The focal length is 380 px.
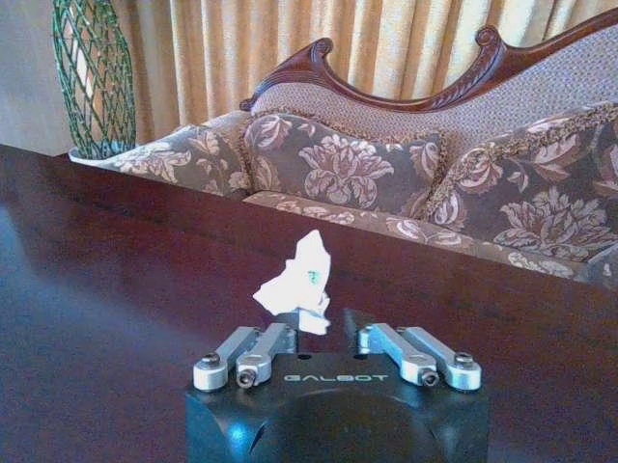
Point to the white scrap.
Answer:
[296,281]

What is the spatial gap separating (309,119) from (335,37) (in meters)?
0.773

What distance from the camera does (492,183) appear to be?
1.093 meters

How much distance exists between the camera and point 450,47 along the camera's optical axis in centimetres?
169.6

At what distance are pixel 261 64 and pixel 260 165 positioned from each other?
1020mm

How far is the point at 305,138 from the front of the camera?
1.286 m

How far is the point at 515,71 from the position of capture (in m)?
1.224

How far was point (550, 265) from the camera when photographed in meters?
1.033

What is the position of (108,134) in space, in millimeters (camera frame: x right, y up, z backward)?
(-995, 507, -1903)

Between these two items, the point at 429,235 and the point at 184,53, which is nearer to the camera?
the point at 429,235

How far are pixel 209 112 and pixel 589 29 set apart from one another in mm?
1831

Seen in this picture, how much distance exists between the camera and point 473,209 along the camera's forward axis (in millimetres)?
1123

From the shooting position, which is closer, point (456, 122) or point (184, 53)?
point (456, 122)

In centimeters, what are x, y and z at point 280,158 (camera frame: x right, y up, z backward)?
(-8.3, 26.0, -129.7)

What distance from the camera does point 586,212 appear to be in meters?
1.019

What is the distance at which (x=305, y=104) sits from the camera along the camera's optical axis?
1.402 metres

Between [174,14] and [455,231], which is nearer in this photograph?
[455,231]

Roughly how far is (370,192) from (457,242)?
0.318m
